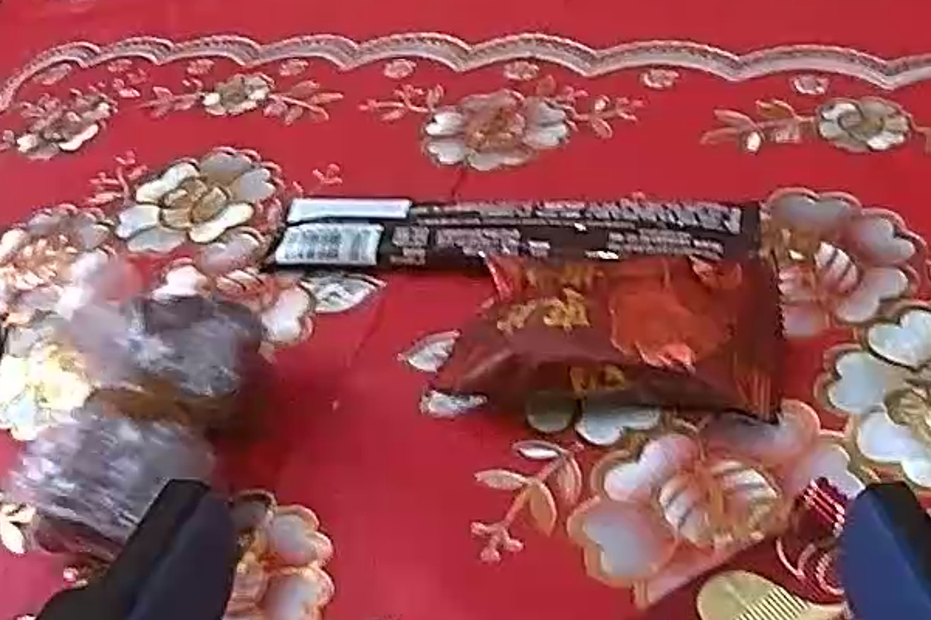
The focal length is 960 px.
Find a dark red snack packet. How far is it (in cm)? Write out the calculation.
Position in the image: (654, 332)
Opposite edges: (472, 321), (781, 340)
Size in the image = sqrt((781 - 472)^2 + (340 - 321)^2) = 310 px
Real size: about 7.4 cm
Distance from the camera = focal length * real size / size in the image = 960 * 7.4 / 310 = 22.9 cm
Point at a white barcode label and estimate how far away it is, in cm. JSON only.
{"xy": [310, 241], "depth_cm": 27.8}
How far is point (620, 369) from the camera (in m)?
0.210
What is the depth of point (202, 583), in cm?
10.0
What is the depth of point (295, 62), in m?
0.378
